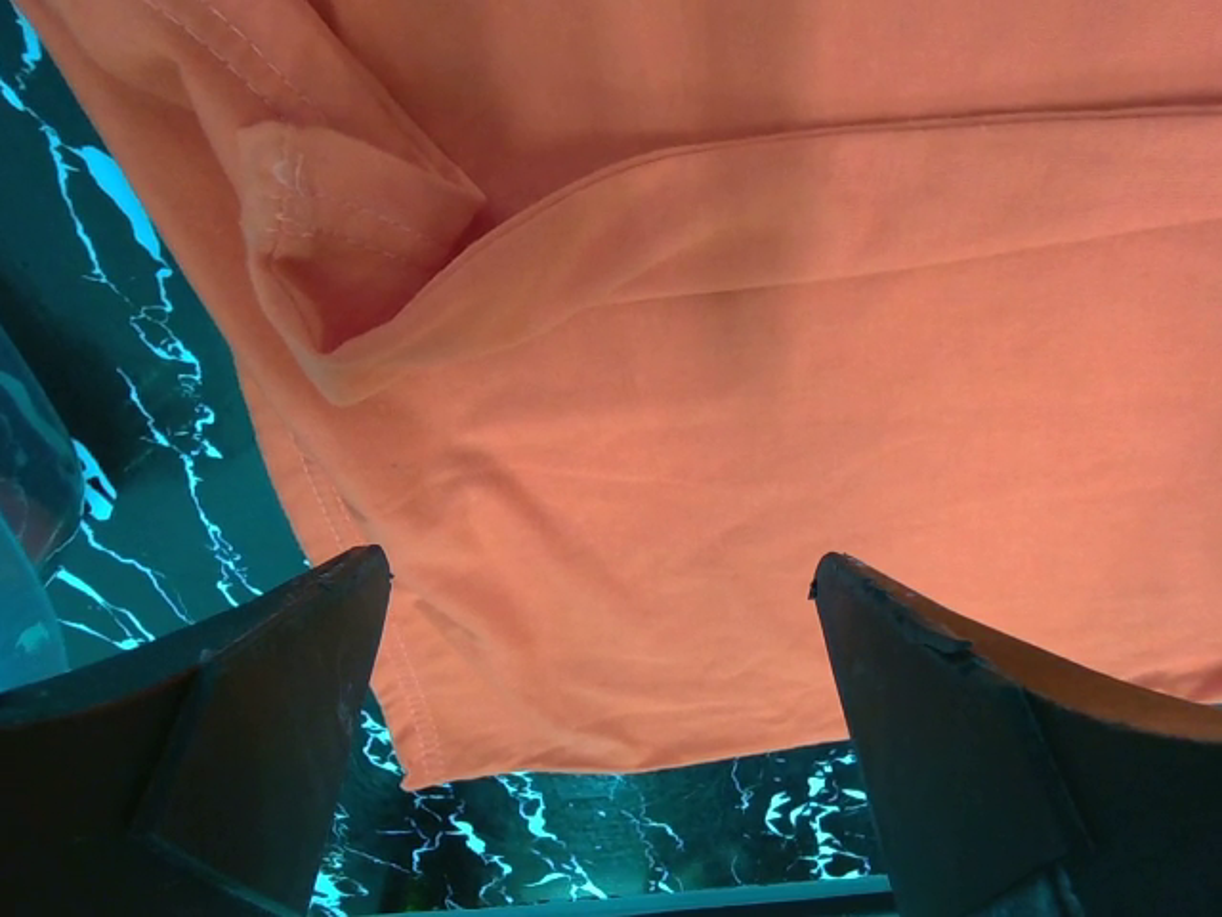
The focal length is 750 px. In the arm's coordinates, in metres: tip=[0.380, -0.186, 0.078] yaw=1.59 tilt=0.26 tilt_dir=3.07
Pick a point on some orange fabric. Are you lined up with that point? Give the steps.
Orange fabric: at (621, 306)
Going straight down, the gripper lands at: (602, 401)
Offset right in the image ≈ 0.005 m
Offset up in the image ≈ 0.027 m
Image right, in the arm's axes = (cos(yaw), sin(yaw)) = (cos(1.59), sin(1.59)) = (-0.019, 1.000)
Image up, in the arm's axes = (-sin(yaw), cos(yaw)) = (-1.000, -0.019)
Move = offset right * image right + offset up * image up = 0.005 * (-0.019, 1.000) + 0.027 * (-1.000, -0.019) = (-0.027, 0.004) m
New position = tip + move = (0.380, -0.186) + (-0.027, 0.004) = (0.353, -0.182) m
Length of the move = sqrt((-0.027)^2 + 0.004^2) = 0.027 m
Lined up (within 0.02 m)? 0.027 >= 0.02, so no
